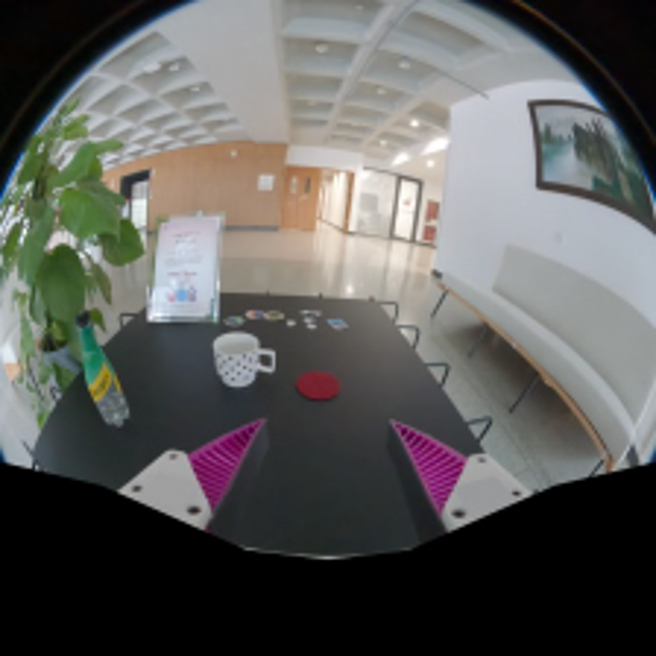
Input: Is the chair at (417, 335) at a shallower depth than the point at (382, 115)? Answer yes or no.
Output: yes
Input: Of the white sign board at (188, 265) and the white mug at (244, 358), which sits deeper in the scene?
Output: the white sign board
Input: checking depth order, the dark table at (308, 440) or the small red disc at (320, 382) nearer the camera?
Output: the dark table
Input: Between the point at (531, 300) and the point at (306, 326), what's closest to the camera?
Output: the point at (306, 326)
Input: How far back from the lens is the point at (487, 232), in cm?
Output: approx. 225.2 cm
Input: Checking: how far is the point at (168, 194) from my camera right now, in cm?
Output: approx. 558.0 cm
